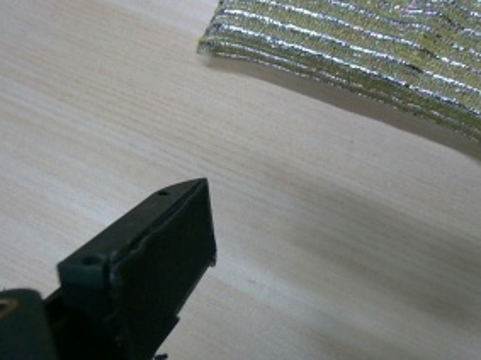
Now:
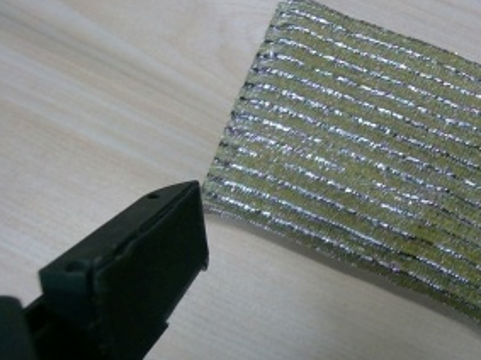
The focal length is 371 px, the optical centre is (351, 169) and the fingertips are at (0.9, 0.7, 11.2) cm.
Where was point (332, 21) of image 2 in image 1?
out of view
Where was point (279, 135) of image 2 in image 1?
out of view
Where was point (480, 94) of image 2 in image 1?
out of view
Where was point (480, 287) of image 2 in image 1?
out of view
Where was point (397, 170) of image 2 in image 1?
out of view
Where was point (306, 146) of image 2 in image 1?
out of view
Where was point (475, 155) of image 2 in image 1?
out of view
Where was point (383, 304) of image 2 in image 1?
[390, 140]
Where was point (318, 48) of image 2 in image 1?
out of view
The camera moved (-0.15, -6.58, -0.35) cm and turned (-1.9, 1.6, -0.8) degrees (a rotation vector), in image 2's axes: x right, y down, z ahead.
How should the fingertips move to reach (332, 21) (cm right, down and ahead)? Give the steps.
Match in image 1: out of view, so can't triangulate
Depth ≈ 13.8 cm
Right of the camera = (x − centre x) × depth ÷ focal length = (332 − 351) × 13.8 ÷ 371 = -0.7 cm
Down from the camera = (y − centre y) × depth ÷ focal length = (21 − 169) × 13.8 ÷ 371 = -5.5 cm
From the fingertips = (right, down, depth) − fingertips = (-0.7, -5.5, 13.8) − (0.9, 0.7, 11.2) = (-1.6, -6.2, 2.6) cm
Between the fingers? no
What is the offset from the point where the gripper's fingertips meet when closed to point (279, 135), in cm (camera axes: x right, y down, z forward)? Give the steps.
Match in image 1: out of view, so can't triangulate
Depth ≈ 13.1 cm
Right of the camera = (x − centre x) × depth ÷ focal length = (279 − 351) × 13.1 ÷ 371 = -2.5 cm
Down from the camera = (y − centre y) × depth ÷ focal length = (135 − 169) × 13.1 ÷ 371 = -1.2 cm
From the fingertips = (right, down, depth) − fingertips = (-2.5, -1.2, 13.1) − (0.9, 0.7, 11.2) = (-3.4, -1.9, 1.9) cm
Between the fingers? no
